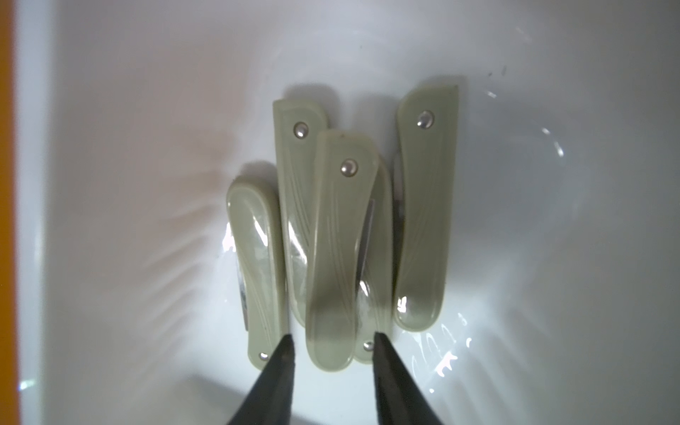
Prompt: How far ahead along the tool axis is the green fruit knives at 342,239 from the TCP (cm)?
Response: ~1.8 centimeters

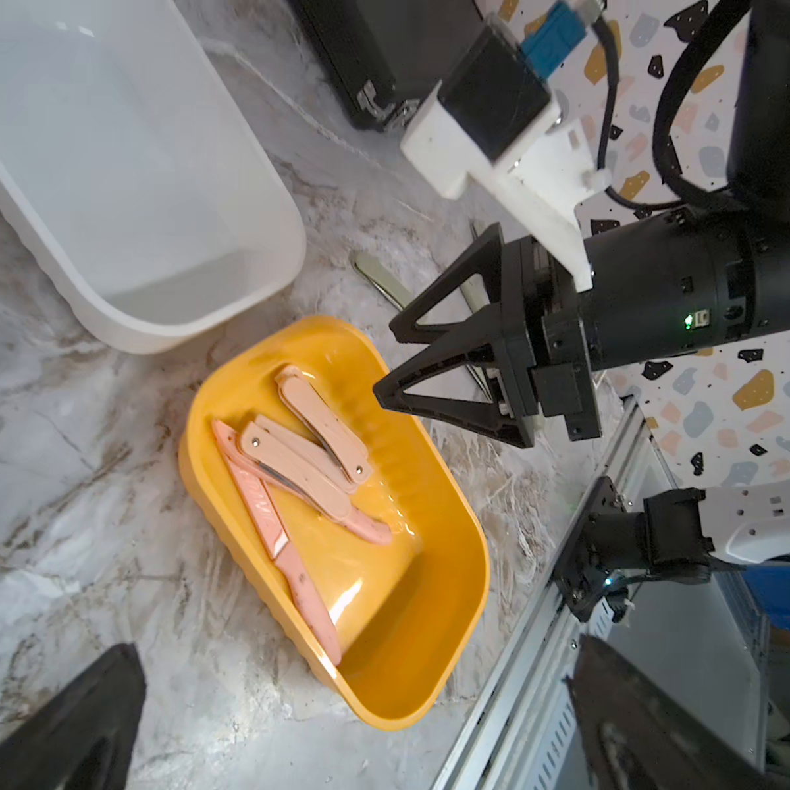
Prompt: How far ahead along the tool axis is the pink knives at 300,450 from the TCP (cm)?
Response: ~22.5 centimeters

